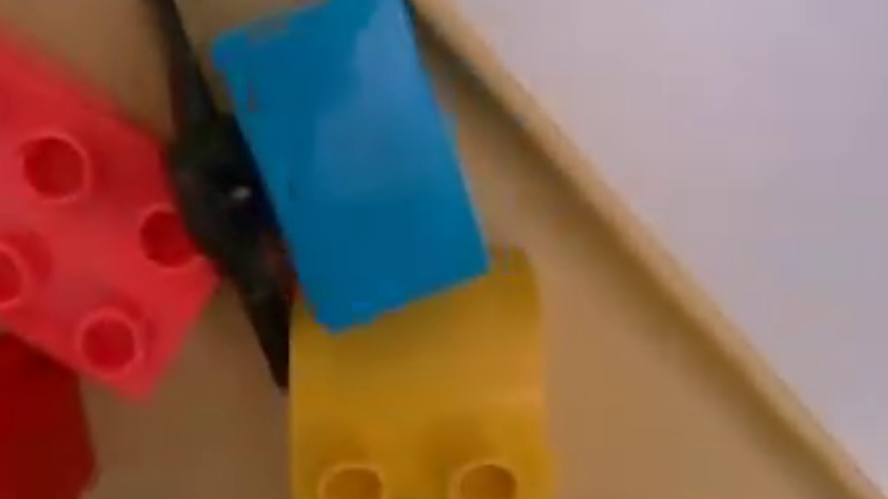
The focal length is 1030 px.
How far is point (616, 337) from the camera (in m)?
0.146
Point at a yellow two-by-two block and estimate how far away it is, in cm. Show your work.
Position in the image: (421, 463)
Opposite edges: (292, 470), (552, 462)
Size in the image = sqrt((552 - 292)^2 + (470 - 462)^2) = 260 px
Real size: about 3.3 cm
Depth = focal length * real size / size in the image = 1030 * 3.3 / 260 = 13.1 cm
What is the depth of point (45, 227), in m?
0.130
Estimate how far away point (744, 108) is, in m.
0.140
